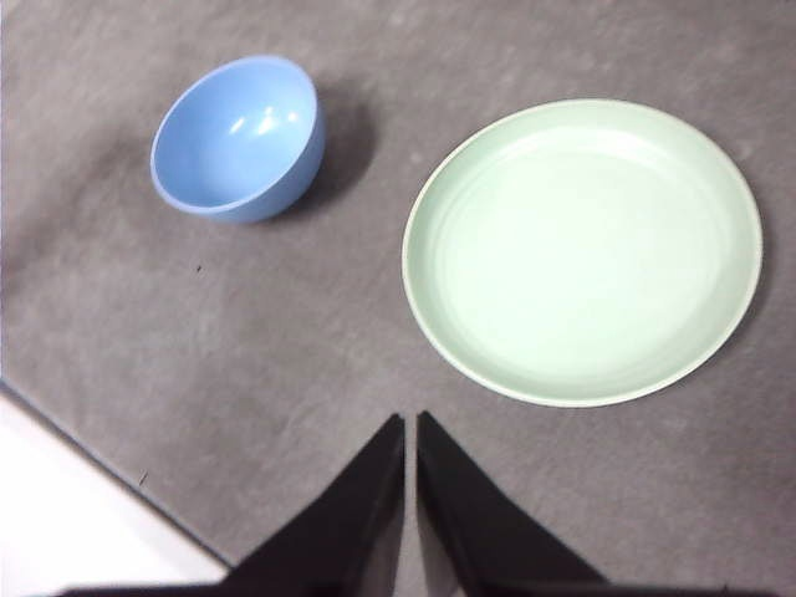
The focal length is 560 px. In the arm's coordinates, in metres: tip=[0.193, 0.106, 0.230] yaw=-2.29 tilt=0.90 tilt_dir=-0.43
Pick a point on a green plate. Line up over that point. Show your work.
Green plate: pixel (585, 239)
Where the gripper would land: (538, 524)
Offset right in the picture: about 0.046 m
Offset up in the picture: about 0.164 m
Picture right, in the arm's axes = (cos(yaw), sin(yaw)) = (cos(-2.29), sin(-2.29)) = (-0.659, -0.752)
Picture up, in the arm's axes = (-sin(yaw), cos(yaw)) = (0.752, -0.659)
Move = offset right * picture right + offset up * picture up = 0.046 * (-0.659, -0.752) + 0.164 * (0.752, -0.659) = (0.093, -0.143) m
Goal = tip + move = (0.193, 0.106) + (0.093, -0.143) = (0.286, -0.037) m
Distance to move = sqrt(0.093^2 + (-0.143)^2) = 0.171 m
Lined up already (within 0.02 m)? 0.171 >= 0.02, so no
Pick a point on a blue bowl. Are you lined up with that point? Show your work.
Blue bowl: pixel (239, 142)
Where the gripper would land: (538, 524)
Offset right in the picture: about -0.209 m
Offset up in the picture: about 0.294 m
Picture right, in the arm's axes = (cos(yaw), sin(yaw)) = (cos(-2.29), sin(-2.29)) = (-0.659, -0.752)
Picture up, in the arm's axes = (-sin(yaw), cos(yaw)) = (0.752, -0.659)
Move = offset right * picture right + offset up * picture up = -0.209 * (-0.659, -0.752) + 0.294 * (0.752, -0.659) = (0.359, -0.037) m
Goal = tip + move = (0.193, 0.106) + (0.359, -0.037) = (0.552, 0.069) m
Distance to move = sqrt(0.359^2 + (-0.037)^2) = 0.361 m
Lined up (within 0.02 m)? 0.361 >= 0.02, so no
